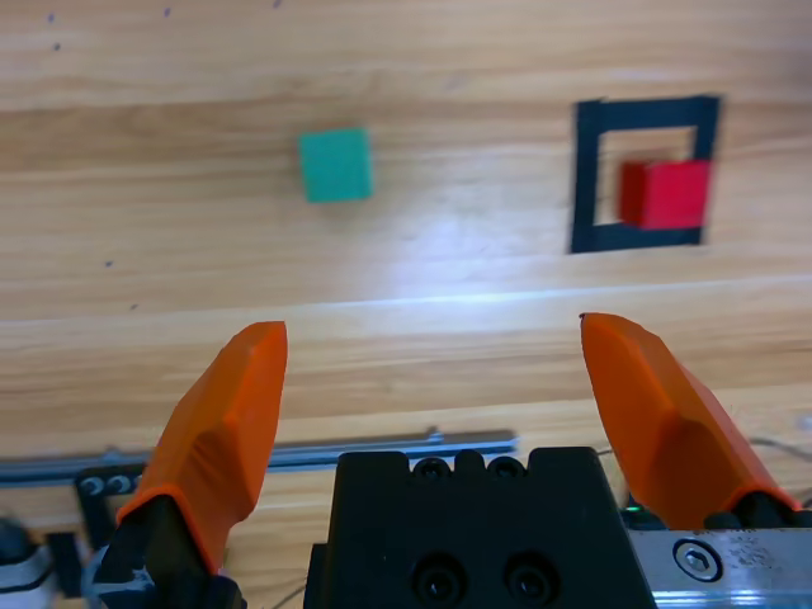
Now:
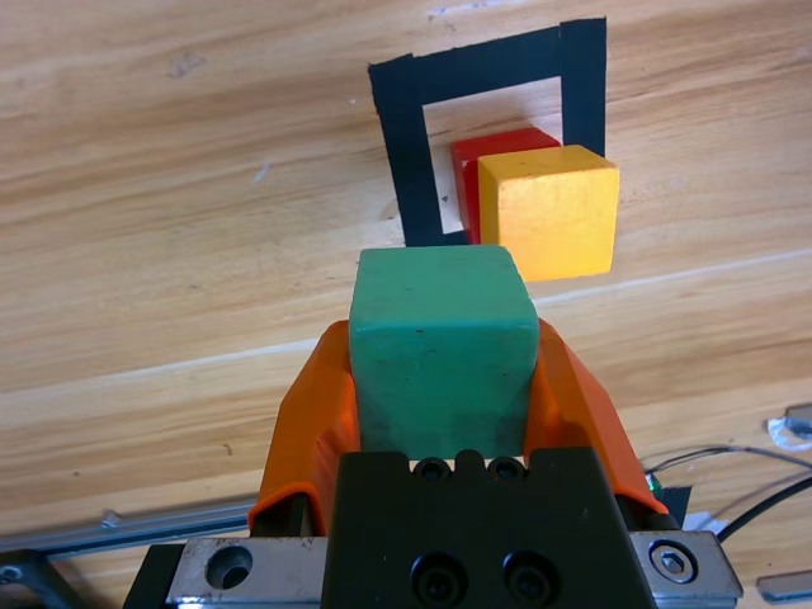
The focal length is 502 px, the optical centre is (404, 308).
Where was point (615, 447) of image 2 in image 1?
on the gripper
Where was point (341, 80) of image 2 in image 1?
[552, 108]
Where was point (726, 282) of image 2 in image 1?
[786, 292]
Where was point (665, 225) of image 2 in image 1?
[747, 241]
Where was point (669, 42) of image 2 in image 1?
[760, 116]
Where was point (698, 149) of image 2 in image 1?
[773, 189]
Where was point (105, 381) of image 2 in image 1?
[309, 310]
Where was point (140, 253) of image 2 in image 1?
[379, 206]
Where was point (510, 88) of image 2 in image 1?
[658, 130]
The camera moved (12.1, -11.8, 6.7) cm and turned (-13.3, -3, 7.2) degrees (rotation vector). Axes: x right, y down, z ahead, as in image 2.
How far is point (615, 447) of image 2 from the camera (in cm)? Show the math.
Match in image 1: it moves with the camera, so can't triangulate
Depth: about 9.3 cm
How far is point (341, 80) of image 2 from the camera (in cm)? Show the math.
Match in image 1: (552, 108)
Lens distortion: small
With the camera's turn undone = (552, 108) rotated by (13.3, 3, -7.2) degrees = (566, -72)
Disparity in x = 566 - 341 = 225 px
Pixels from centre = 566 - 404 = 162 px
Depth = (focal length * move right - pixels from centre * move ahead) / disparity = (502 * 12.1 - 162 * 6.7) / 225 = (6074.2 - 1085.4) / 225 = 4988.8 / 225 = 22.2 cm
